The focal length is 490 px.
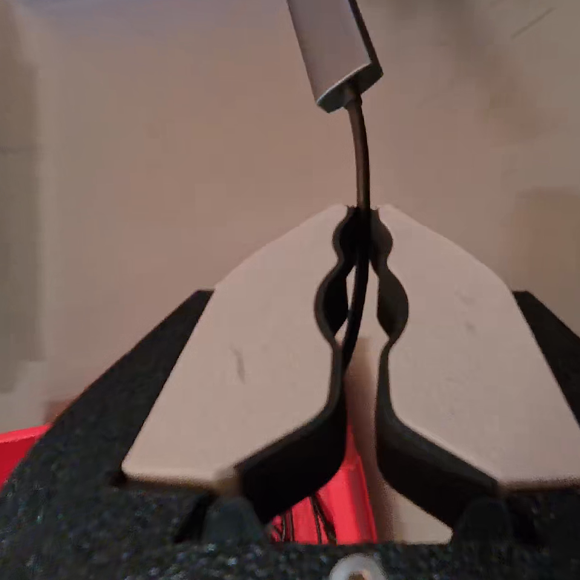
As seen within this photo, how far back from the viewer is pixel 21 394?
1.545 feet

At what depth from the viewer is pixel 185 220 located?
40.4cm

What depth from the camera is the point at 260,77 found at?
1.226 feet

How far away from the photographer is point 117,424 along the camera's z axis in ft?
0.249

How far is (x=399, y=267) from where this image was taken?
0.098 m

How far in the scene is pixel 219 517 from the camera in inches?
2.46

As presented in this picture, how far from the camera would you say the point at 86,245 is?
44.0 centimetres

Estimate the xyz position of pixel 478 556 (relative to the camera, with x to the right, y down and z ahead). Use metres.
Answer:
(0.020, 0.028, 0.051)

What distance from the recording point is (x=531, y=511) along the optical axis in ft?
0.191

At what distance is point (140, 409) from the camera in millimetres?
77

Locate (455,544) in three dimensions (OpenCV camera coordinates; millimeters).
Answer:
(19, 29, 56)
